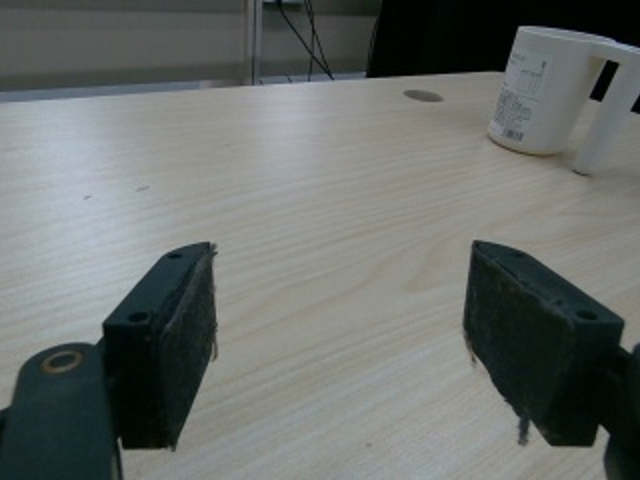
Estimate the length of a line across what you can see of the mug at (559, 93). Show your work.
Physical size ~ 9.8 cm
Edges: (504, 75), (626, 115)
Size in the image = sqrt((626 - 504)**2 + (115 - 75)**2) = 128 px
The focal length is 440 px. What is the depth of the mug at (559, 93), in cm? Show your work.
Distance = focal length * physical size / size in the image = 440 * 9.8 / 128 = 33.7 cm
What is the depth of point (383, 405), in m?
0.165
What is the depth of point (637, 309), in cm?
22.9
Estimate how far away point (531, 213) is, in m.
0.305
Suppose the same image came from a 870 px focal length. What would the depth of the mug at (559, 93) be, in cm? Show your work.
Distance = focal length * physical size / size in the image = 870 * 9.8 / 128 = 66.6 cm
